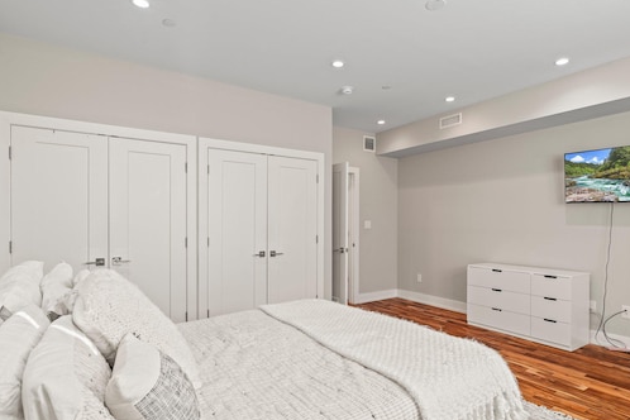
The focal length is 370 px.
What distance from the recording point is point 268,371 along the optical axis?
1.59m

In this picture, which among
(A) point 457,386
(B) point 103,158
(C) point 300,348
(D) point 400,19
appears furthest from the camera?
(B) point 103,158

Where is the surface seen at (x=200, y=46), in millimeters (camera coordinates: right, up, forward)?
(-912, 1313, 3162)

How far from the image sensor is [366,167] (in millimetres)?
5827

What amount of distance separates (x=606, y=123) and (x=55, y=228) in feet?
17.0

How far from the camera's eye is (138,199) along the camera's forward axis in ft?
11.2

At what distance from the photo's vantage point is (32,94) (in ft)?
10.3

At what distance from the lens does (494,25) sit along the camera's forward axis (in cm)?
268

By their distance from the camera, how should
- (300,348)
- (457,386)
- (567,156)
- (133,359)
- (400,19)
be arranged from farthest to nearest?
(567,156) > (400,19) > (300,348) > (457,386) > (133,359)

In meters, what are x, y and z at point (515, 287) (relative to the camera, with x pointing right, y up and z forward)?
(2.25, -0.88, 3.97)

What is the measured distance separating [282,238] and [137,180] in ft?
5.01

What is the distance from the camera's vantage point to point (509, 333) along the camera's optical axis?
4010 mm

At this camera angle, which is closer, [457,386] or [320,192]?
[457,386]

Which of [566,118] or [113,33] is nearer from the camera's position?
[113,33]

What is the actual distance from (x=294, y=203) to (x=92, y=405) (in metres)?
3.40

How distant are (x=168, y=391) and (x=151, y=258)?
2624 millimetres

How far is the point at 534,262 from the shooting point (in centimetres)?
423

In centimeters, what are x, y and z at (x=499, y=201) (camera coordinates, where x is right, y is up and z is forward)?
(238, 10, 465)

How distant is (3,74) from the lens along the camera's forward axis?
3059 mm

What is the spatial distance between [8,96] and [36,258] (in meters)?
1.25

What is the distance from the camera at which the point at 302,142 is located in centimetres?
441

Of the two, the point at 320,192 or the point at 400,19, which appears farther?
the point at 320,192

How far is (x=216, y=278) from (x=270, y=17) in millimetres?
2375
